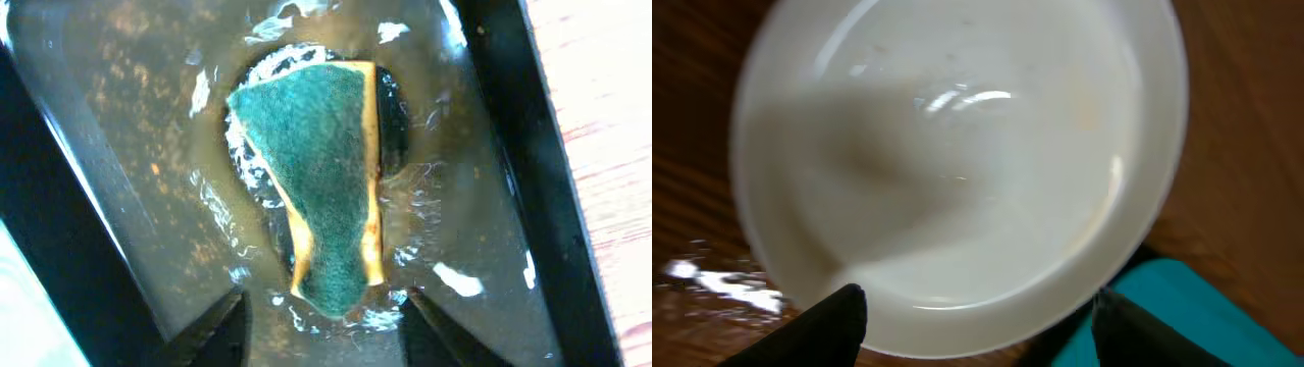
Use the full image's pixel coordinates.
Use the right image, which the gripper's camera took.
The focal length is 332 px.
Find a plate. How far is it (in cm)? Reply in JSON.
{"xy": [957, 153], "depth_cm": 15.5}
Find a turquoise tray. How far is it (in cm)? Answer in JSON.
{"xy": [1208, 316], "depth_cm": 28.9}
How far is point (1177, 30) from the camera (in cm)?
18.0
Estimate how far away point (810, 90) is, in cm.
12.6
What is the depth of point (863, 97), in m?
0.13
